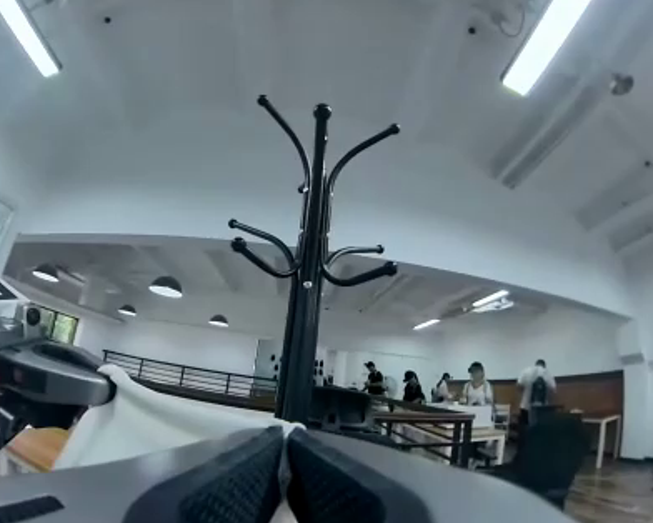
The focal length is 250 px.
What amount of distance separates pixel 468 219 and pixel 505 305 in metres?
3.038

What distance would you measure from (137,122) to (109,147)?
0.442 m

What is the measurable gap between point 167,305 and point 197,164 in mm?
5288

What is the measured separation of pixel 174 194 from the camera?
6.440ft

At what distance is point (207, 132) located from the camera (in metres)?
2.300

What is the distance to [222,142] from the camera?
7.488 ft

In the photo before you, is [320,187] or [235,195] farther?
[235,195]

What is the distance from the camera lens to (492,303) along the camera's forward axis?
175.79 inches

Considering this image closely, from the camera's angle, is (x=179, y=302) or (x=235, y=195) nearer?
(x=235, y=195)

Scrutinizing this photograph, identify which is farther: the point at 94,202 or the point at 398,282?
the point at 398,282

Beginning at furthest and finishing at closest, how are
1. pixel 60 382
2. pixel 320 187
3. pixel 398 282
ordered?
pixel 398 282
pixel 320 187
pixel 60 382

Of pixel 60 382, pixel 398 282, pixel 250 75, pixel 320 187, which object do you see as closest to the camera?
pixel 60 382

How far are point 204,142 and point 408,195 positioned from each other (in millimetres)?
2063

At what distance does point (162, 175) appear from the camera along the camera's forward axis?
6.707 feet

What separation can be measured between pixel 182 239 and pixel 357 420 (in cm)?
177.7

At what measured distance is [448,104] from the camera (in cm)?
220.2

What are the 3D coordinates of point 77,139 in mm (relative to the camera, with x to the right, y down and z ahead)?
(-2837, -1639, 2046)

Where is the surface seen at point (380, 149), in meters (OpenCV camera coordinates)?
(0.573, -1.169, 2.590)

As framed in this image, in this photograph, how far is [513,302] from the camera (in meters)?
4.283

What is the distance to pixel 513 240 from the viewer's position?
2.406 meters

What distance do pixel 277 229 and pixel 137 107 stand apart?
213.6 cm

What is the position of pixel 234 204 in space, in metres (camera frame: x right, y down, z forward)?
(-0.748, -0.494, 1.992)

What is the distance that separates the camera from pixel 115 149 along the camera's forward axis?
2.159 m
